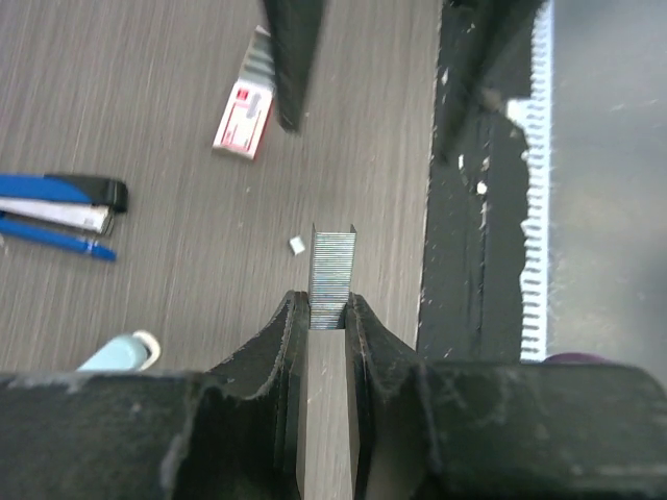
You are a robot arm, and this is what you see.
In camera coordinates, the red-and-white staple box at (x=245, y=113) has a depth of 38.2 cm.
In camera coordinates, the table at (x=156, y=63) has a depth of 39.2 cm.
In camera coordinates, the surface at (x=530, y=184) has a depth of 41.7 cm.
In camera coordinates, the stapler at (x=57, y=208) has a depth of 33.4 cm.
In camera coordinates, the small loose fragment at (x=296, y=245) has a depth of 37.7 cm.
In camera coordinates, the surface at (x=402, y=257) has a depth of 38.9 cm.
